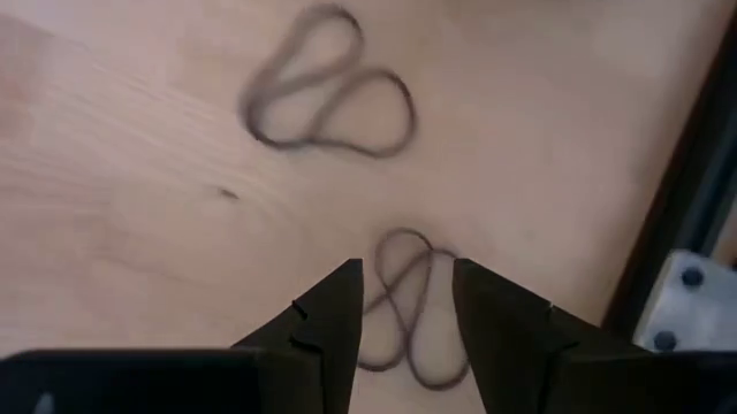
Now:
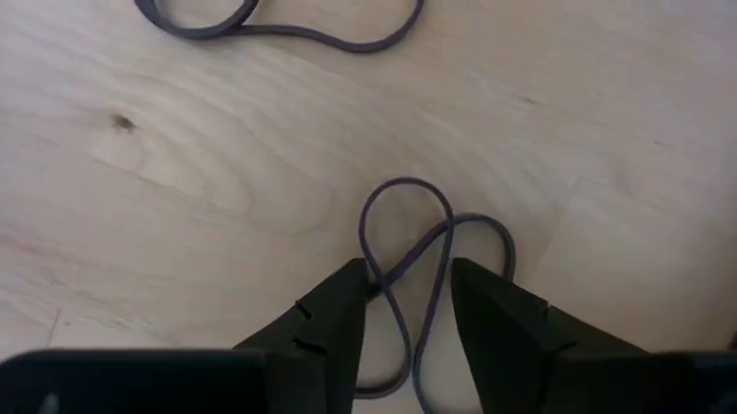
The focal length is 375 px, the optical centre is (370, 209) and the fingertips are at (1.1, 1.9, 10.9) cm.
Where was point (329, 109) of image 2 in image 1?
[358, 189]
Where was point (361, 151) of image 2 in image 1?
[375, 214]
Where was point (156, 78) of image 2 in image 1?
[252, 168]
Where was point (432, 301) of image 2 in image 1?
[418, 303]
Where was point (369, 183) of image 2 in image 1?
[381, 232]
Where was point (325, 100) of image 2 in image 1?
[356, 183]
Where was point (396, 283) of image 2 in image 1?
[396, 292]
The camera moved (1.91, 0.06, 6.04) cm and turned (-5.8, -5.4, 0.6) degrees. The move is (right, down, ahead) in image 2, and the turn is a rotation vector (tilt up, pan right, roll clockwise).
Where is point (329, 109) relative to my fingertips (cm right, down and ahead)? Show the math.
In image 1: (358, 189)
Lens distortion: small
Corrected for the turn = (358, 189) rotated by (5.8, 5.4, -0.6) degrees = (393, 150)
Disparity in x = 393 − 329 = 64 px
Pixels from centre = 393 − 370 = 23 px
Depth = (focal length × move right − pixels from centre × move ahead) ÷ disparity = (375 × 1.91 − 23 × 6.04) ÷ 64 = (716.25 − 138.92) ÷ 64 = 577.33 ÷ 64 = 9.0 cm
Right of the camera = (x − centre x) × depth ÷ focal length = (329 − 370) × 9.0 ÷ 375 = -1.0 cm
Down from the camera = (y − centre y) × depth ÷ focal length = (109 − 209) × 9.0 ÷ 375 = -2.4 cm
Offset = (right, down, depth) − fingertips = (-1.0, -2.4, 9.0) − (1.1, 1.9, 10.9) = (-2.1, -4.3, -1.9) cm
Between the fingers? no
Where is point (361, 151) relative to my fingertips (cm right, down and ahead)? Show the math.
In image 1: (375, 214)
Lens distortion: small
Corrected for the turn = (375, 214) rotated by (5.8, 5.4, -0.6) degrees = (410, 176)
Disparity in x = 410 − 361 = 49 px
Pixels from centre = 410 − 370 = 40 px
Depth = (focal length × move right − pixels from centre × move ahead) ÷ disparity = (375 × 1.91 − 40 × 6.04) ÷ 49 = (716.25 − 241.6) ÷ 49 = 474.65 ÷ 49 = 9.7 cm
Right of the camera = (x − centre x) × depth ÷ focal length = (361 − 370) × 9.7 ÷ 375 = -0.2 cm
Down from the camera = (y − centre y) × depth ÷ focal length = (151 − 209) × 9.7 ÷ 375 = -1.5 cm
Offset = (right, down, depth) − fingertips = (-0.2, -1.5, 9.7) − (1.1, 1.9, 10.9) = (-1.3, -3.4, -1.2) cm
Between the fingers? no
